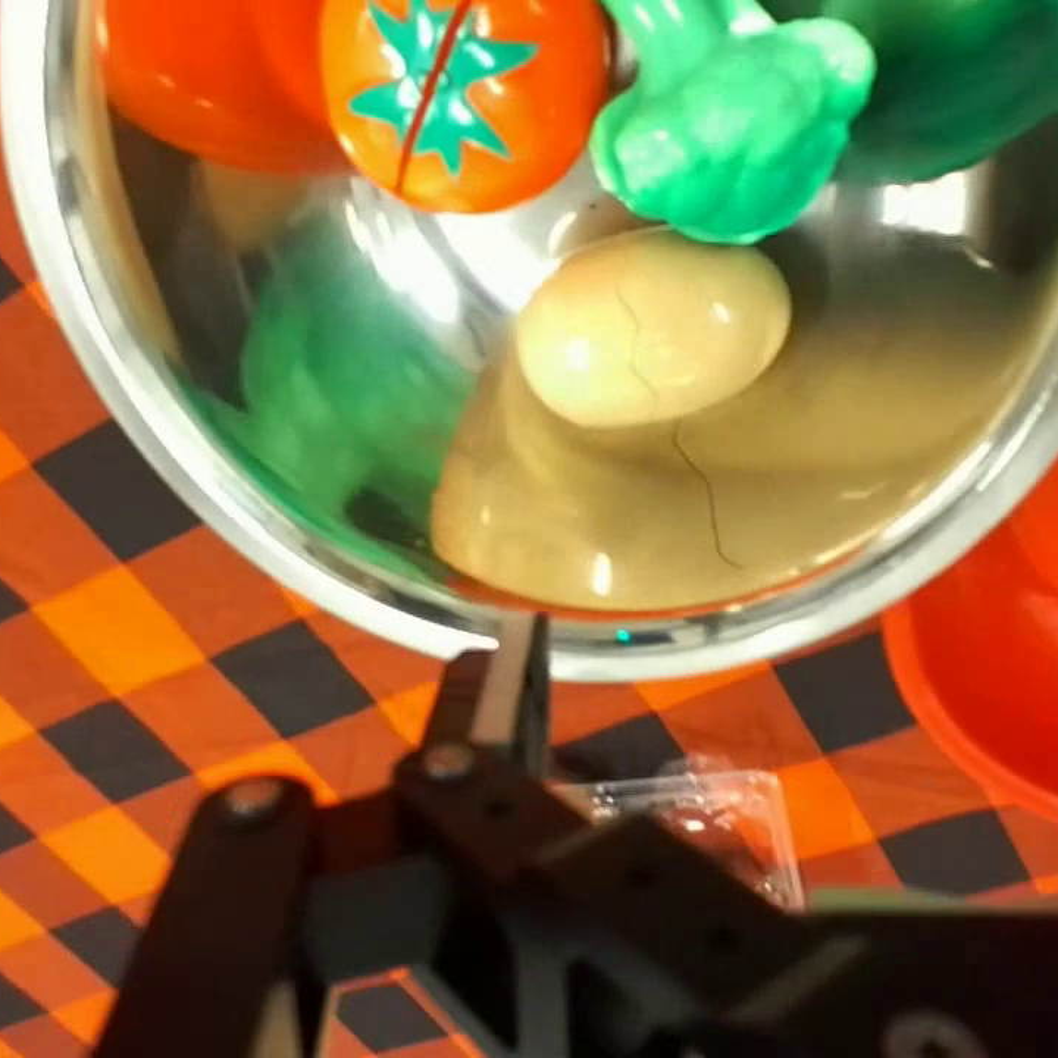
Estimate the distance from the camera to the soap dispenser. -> I'd need a view that shows the soap dispenser, and this one doesn't.
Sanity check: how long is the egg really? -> About 64 millimeters
